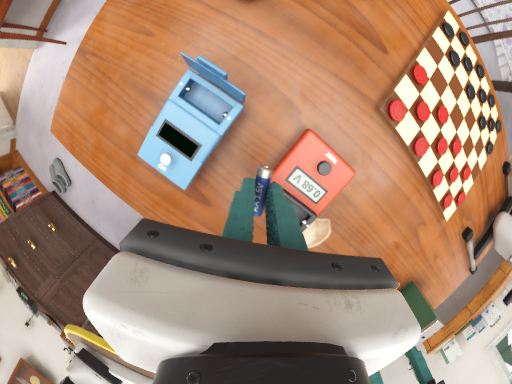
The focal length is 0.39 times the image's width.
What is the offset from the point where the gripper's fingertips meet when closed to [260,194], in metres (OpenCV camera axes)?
(0.000, 0.002, -0.006)

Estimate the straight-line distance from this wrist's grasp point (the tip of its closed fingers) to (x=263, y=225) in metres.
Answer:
0.12

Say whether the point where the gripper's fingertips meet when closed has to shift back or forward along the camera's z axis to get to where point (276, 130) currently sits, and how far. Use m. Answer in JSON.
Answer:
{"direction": "forward", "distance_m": 0.052}

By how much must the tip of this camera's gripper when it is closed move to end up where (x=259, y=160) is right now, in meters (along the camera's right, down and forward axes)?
(0.000, -0.040, 0.067)

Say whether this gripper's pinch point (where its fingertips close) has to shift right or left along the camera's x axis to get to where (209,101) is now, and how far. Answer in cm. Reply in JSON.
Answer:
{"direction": "left", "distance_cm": 5.9}

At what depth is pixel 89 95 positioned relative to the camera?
0.21 meters

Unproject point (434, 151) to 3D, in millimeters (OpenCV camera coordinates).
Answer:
(288, -65, 225)

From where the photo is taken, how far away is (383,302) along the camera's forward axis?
52 mm

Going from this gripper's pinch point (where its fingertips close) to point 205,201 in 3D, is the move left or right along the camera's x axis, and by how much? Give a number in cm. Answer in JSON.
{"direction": "left", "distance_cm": 7.6}

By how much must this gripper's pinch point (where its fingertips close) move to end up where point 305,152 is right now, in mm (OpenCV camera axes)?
(55, -47, 44)

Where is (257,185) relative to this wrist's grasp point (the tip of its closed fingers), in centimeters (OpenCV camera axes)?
(-0.3, -0.6, -0.8)

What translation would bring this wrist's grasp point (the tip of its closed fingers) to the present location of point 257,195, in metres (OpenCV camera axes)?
(-0.003, 0.003, -0.005)

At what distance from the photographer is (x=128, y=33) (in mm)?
178

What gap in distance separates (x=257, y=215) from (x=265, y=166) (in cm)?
4.8

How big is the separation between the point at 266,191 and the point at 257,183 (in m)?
0.01

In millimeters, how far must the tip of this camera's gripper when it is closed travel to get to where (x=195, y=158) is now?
92

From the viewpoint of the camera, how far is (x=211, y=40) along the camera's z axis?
193 mm

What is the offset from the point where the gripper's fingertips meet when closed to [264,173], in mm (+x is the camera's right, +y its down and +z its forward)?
(3, -16, -13)

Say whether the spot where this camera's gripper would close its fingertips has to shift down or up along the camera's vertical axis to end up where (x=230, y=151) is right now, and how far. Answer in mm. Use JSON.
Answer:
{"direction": "up", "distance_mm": 52}
